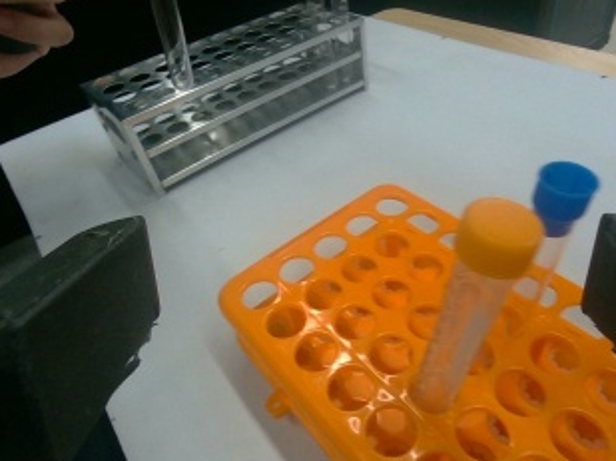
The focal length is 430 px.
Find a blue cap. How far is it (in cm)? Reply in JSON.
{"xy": [569, 182], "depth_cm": 12.4}
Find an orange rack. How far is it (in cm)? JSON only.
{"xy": [331, 306], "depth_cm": 20.3}
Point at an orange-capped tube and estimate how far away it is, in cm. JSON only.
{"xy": [499, 230], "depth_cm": 10.6}
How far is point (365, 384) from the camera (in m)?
0.171
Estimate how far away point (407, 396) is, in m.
0.163
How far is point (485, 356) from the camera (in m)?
0.175
